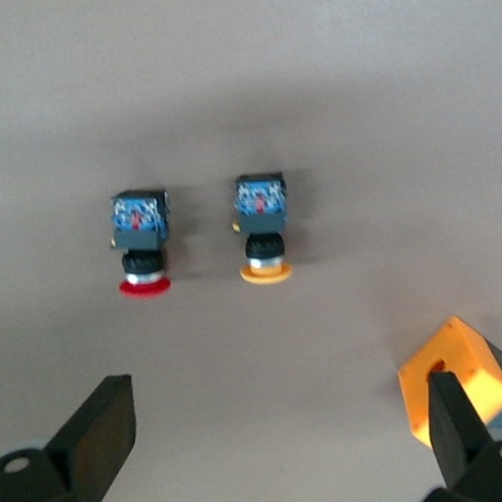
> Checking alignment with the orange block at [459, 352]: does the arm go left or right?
That's right.
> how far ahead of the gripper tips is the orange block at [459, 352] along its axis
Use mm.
About 203 millimetres along the axis.
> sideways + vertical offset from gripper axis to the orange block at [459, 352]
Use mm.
Move 122 millimetres to the right and 79 millimetres down.
